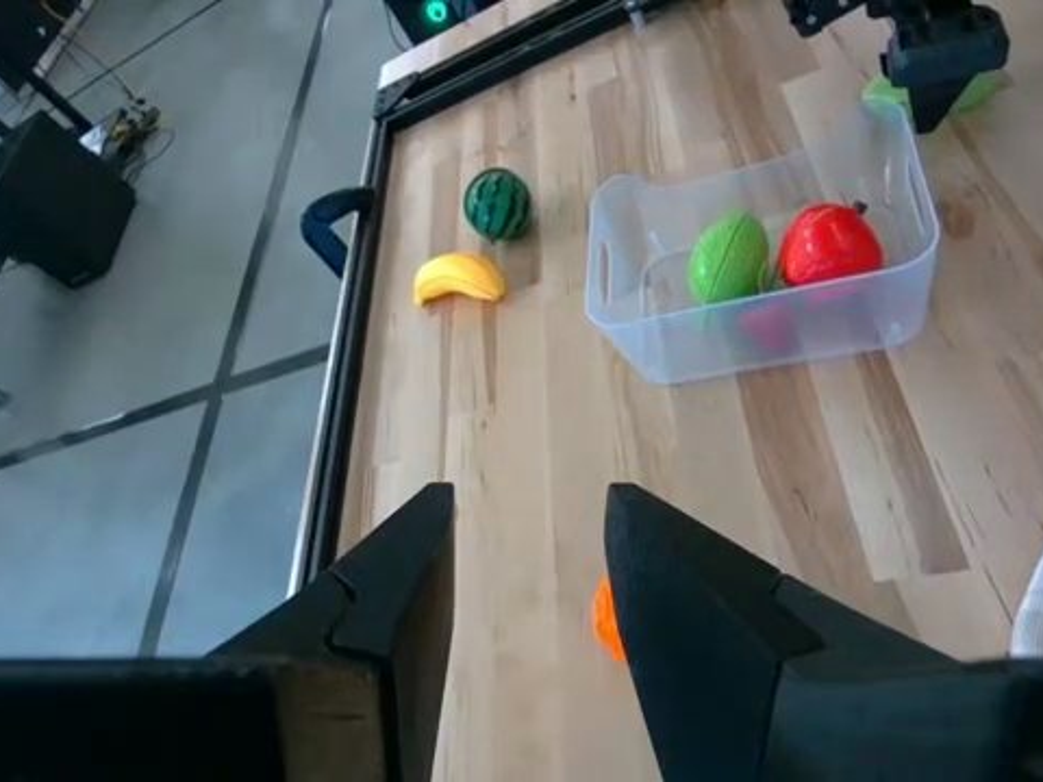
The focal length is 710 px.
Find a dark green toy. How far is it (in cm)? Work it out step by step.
Pixel: (500, 194)
Edge pixels: (497, 168), (497, 240)
Span in pixels = 240 - 168 = 72 px
Real span ≈ 6.2 cm
Depth = focal length · real span / span in pixels = 710 · 6.2 / 72 = 61.1 cm
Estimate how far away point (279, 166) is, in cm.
296.7
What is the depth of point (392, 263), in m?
0.724
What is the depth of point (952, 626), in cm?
34.1
